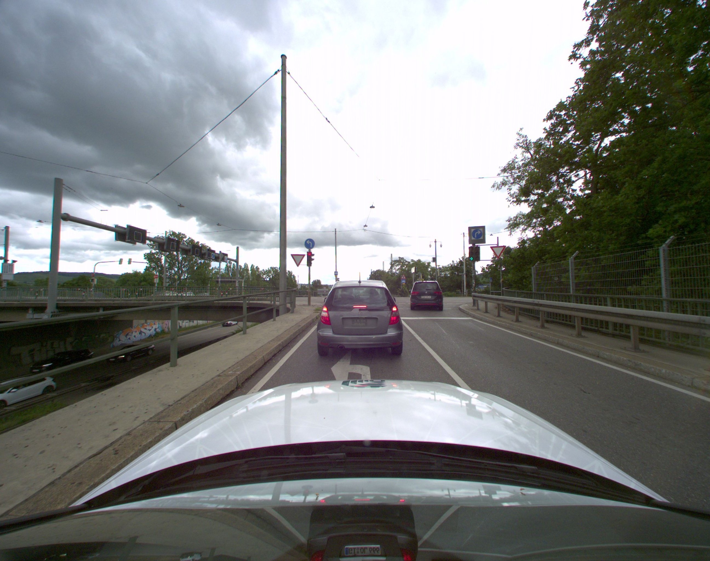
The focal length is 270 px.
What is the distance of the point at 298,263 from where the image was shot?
15316 millimetres

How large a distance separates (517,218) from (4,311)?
1418 inches

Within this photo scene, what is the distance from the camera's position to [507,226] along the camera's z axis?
1989 cm

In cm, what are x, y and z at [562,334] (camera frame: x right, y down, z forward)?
(518, 139, 679)

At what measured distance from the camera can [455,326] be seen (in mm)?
8960

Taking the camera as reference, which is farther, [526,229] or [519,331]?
[526,229]

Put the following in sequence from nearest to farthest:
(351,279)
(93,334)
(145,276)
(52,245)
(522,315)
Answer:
(351,279) → (522,315) → (52,245) → (93,334) → (145,276)

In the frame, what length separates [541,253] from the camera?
15.7 m

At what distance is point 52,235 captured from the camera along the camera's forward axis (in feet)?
54.4

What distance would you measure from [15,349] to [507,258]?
1746 inches

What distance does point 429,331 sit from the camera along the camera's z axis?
7.99 m

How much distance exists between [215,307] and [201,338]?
30.8 metres

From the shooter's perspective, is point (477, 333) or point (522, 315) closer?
point (477, 333)

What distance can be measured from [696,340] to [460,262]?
46.4 meters

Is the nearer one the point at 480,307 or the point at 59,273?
the point at 480,307

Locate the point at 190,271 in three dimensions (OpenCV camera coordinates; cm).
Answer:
(-5019, -205, 7869)

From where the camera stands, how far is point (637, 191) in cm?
836

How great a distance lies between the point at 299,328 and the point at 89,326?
41.1 metres

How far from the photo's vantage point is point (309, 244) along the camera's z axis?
15.5 metres

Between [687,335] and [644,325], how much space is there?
80cm

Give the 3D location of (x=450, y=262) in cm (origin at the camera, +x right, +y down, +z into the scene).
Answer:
(1732, -307, 5096)

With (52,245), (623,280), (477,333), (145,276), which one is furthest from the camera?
(145,276)

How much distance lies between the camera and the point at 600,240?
9.40 m
